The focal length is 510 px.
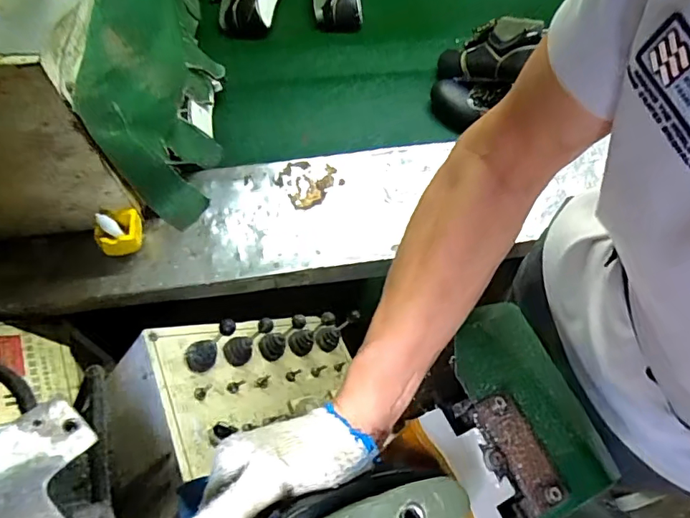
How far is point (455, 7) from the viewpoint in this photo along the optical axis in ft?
4.206

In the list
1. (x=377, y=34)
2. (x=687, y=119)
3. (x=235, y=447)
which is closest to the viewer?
(x=687, y=119)

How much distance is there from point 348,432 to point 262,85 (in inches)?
34.53

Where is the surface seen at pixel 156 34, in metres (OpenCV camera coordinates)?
(-0.338, -0.402, 0.904)

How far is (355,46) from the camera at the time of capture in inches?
45.92

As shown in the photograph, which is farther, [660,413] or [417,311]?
[660,413]

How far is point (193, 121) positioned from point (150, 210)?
205mm

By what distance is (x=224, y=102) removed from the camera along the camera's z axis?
1035 mm

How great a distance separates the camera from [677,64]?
0.742ft

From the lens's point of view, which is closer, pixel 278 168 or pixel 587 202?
pixel 587 202

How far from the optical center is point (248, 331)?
764mm

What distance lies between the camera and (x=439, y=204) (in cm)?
39.9

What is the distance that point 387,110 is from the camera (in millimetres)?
1107

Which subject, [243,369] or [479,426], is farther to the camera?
[243,369]

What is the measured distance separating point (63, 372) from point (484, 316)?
2.226 feet

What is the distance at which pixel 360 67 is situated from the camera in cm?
112.6

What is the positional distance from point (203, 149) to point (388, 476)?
2.376 feet

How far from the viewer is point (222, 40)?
3.628ft

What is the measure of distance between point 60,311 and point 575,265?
2.492ft

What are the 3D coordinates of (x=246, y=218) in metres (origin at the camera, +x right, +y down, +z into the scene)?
(-0.171, -0.072, 0.892)

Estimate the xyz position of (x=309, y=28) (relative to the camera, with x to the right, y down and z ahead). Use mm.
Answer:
(-83, -546, 1177)

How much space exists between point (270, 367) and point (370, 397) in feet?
1.356

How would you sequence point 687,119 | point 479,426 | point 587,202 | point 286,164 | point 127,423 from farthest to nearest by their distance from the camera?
point 286,164
point 127,423
point 587,202
point 479,426
point 687,119
